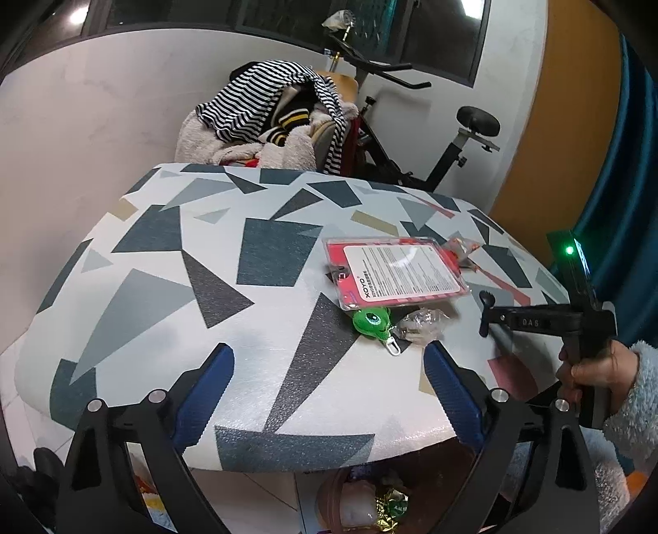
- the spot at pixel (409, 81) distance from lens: 106 centimetres.
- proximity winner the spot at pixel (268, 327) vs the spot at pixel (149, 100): The spot at pixel (268, 327).
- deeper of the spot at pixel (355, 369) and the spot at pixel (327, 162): The spot at pixel (327, 162).
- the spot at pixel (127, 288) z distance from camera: 22 centimetres.
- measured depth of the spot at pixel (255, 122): 73 centimetres.
